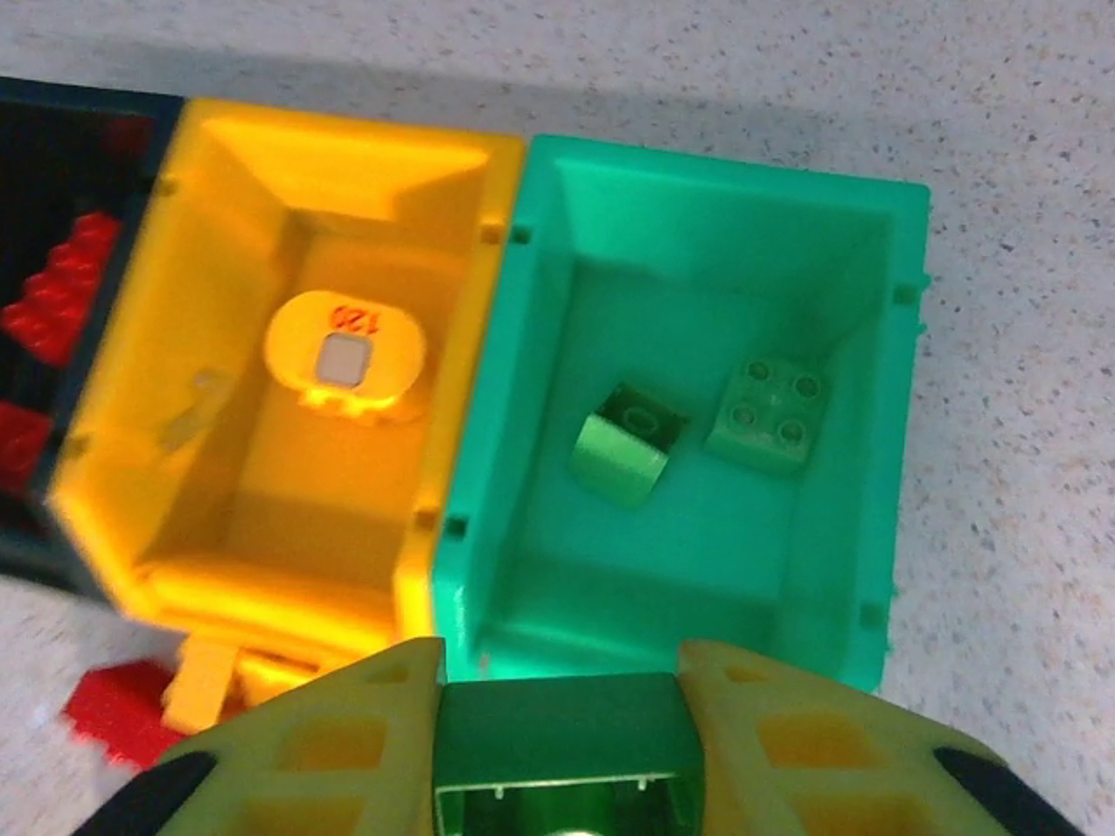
Operator: If the camera turned away from the small green plastic brick seen at (772, 408) by mistake, from which edge of the view would the small green plastic brick seen at (772, 408) leave, right or left?
Robot: right
Operator: Photographed from the same distance, which would take up more pixels in the image, the yellow container seen at (253, 518) or the small green plastic brick seen at (772, 408)?
Robot: the yellow container
Operator: To fill a windowsill from end to end, which would you need a smaller number of, the small green plastic brick seen at (772, 408) or the yellow container seen at (253, 518)?
Robot: the yellow container
Operator: For a person standing where the camera is and facing the same way, which hand, right or left, is farther from the yellow container seen at (253, 518)?
Robot: right
